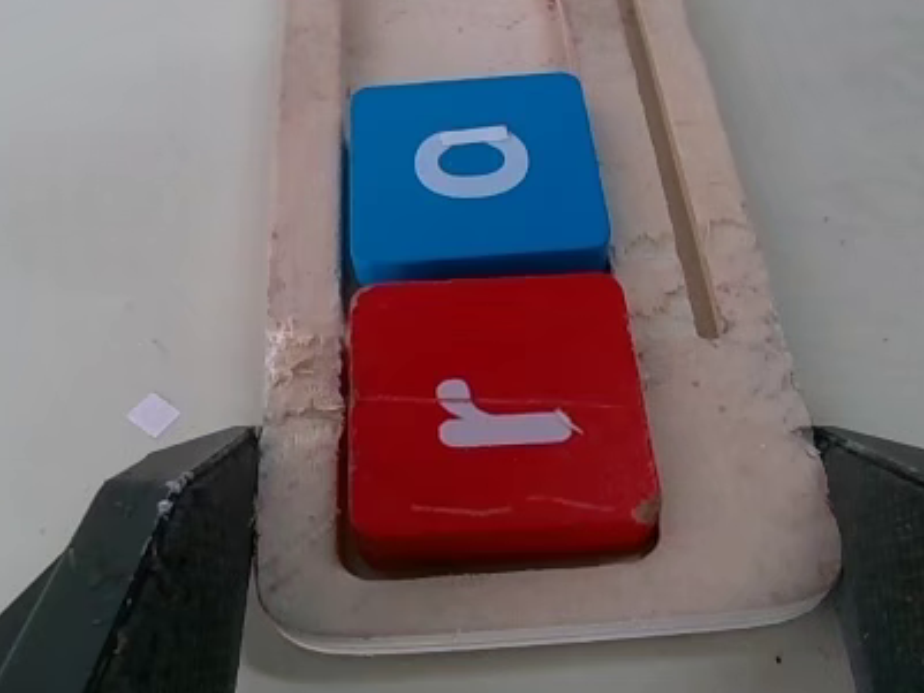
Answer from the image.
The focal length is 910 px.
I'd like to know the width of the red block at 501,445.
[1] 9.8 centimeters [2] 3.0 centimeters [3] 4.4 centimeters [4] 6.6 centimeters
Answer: 2
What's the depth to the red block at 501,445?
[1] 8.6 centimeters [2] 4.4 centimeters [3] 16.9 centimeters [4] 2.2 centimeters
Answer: 1
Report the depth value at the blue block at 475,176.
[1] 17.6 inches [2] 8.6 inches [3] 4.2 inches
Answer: 3
